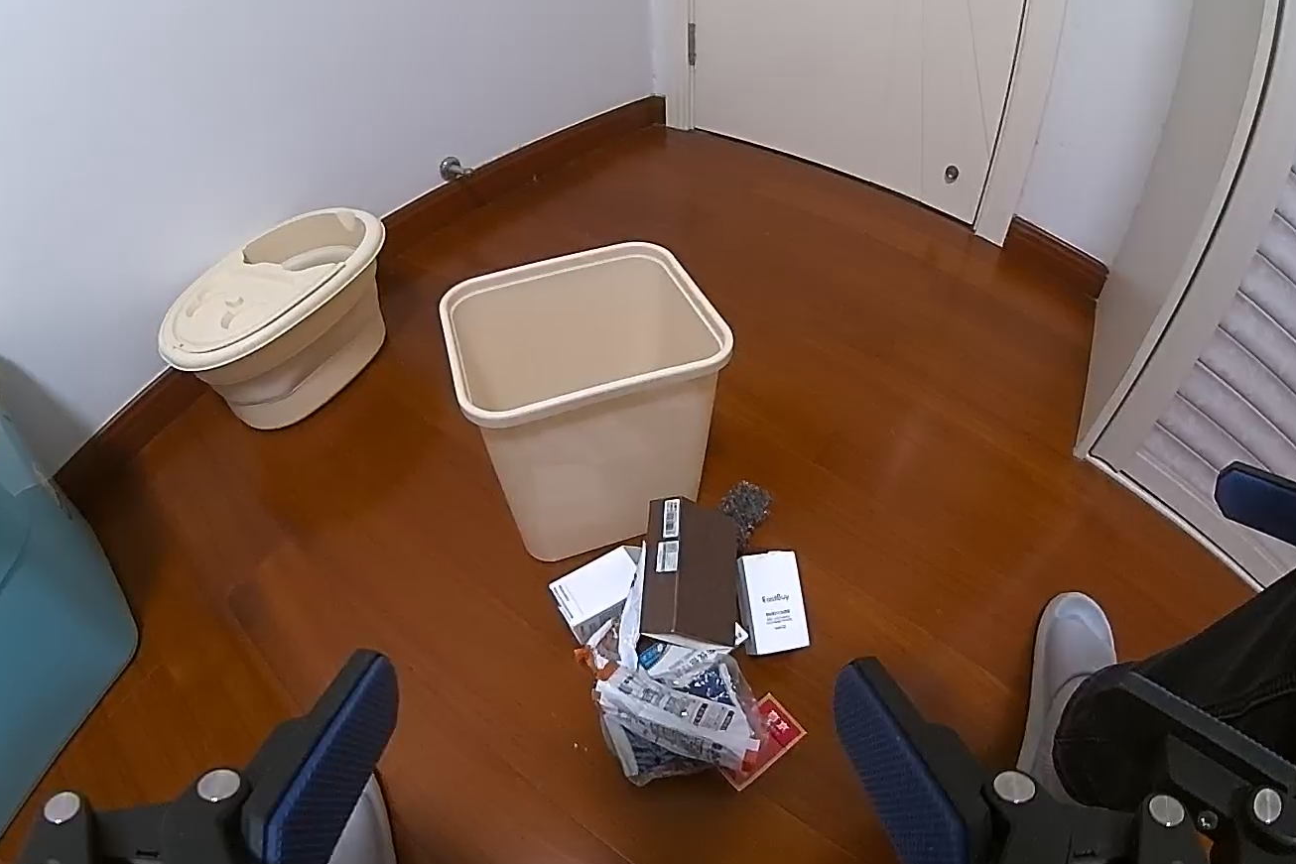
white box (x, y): [772, 603]
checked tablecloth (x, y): checked tablecloth not found
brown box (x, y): [688, 573]
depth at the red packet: 53.0 cm
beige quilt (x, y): no beige quilt visible
